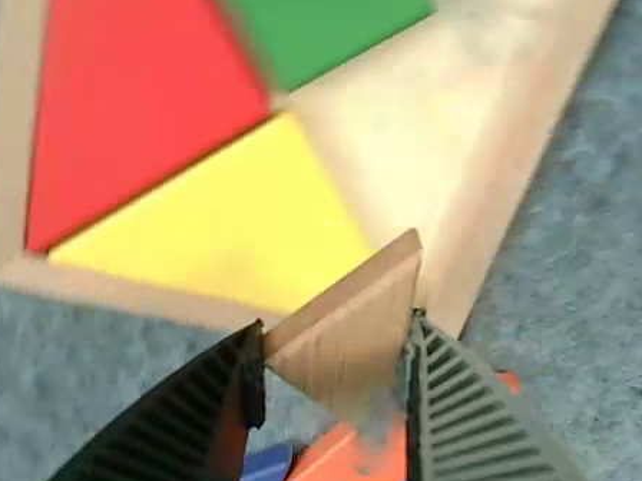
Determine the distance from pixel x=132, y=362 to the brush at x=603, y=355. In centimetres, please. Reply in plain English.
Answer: I don't see the brush anywhere in the frame.
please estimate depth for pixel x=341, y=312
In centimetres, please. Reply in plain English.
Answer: From where the picture was taken, pixel x=341, y=312 is about 11.8 cm away.
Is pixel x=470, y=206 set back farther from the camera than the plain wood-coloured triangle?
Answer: yes
